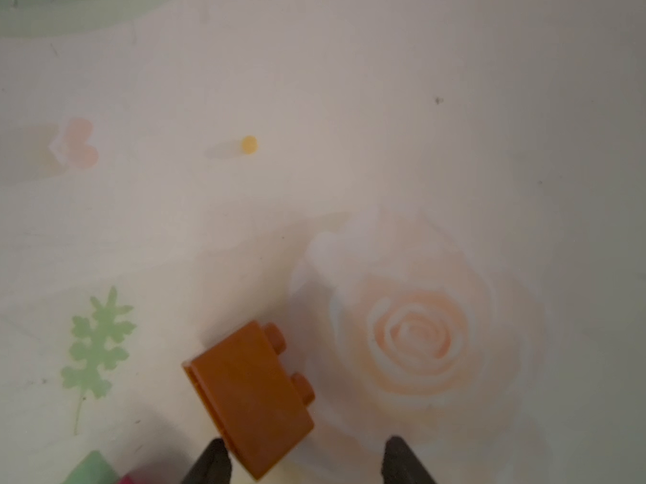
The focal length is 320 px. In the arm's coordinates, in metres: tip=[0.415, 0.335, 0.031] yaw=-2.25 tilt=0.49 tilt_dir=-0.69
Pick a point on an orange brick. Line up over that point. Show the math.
Orange brick: at (252, 398)
Going straight down, the gripper lands at: (307, 438)
Error right in the image ~ -0.018 m
Error up in the image ~ 0.013 m
Image right, in the arm's axes = (cos(yaw), sin(yaw)) = (cos(-2.25), sin(-2.25)) = (-0.628, -0.778)
Image up, in the arm's axes = (-sin(yaw), cos(yaw)) = (0.778, -0.628)
Move = error right * image right + error up * image up = -0.018 * (-0.628, -0.778) + 0.013 * (0.778, -0.628) = (0.021, 0.006) m
Goal = tip + move = (0.415, 0.335) + (0.021, 0.006) = (0.436, 0.341) m
Length of the move = sqrt(0.021**2 + 0.006**2) = 0.022 m
Lined up already (within 0.02 m)? 0.022 >= 0.02, so no
